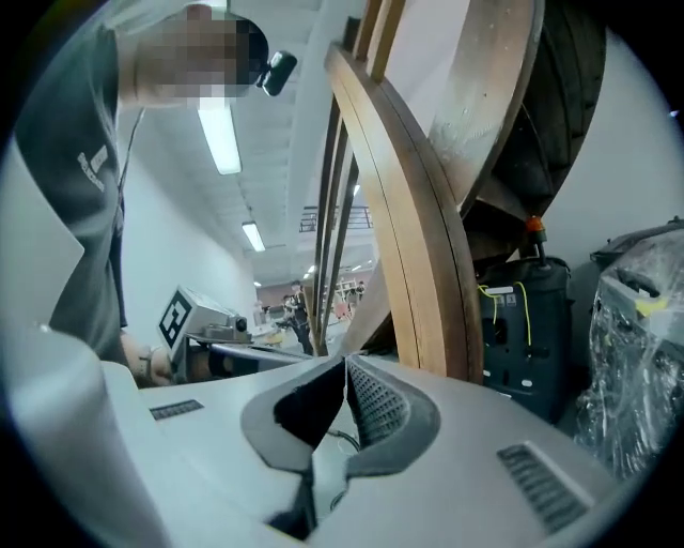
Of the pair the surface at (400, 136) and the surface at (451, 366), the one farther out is the surface at (400, 136).
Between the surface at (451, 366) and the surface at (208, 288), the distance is 2.35 m.
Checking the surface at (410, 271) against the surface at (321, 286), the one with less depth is the surface at (410, 271).
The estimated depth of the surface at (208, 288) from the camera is 1.66 m.
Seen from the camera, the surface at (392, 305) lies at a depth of 0.39 m.
